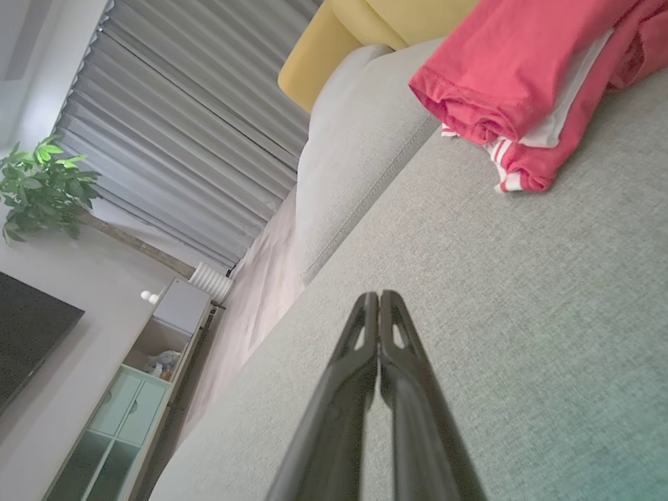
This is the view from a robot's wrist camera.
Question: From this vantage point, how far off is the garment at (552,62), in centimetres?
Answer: 17.2

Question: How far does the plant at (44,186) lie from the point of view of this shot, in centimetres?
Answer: 297.0

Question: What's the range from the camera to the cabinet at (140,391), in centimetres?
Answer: 223.1

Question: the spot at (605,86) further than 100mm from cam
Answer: Yes.

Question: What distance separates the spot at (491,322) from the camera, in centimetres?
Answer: 16.9

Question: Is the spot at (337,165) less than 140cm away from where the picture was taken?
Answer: Yes.

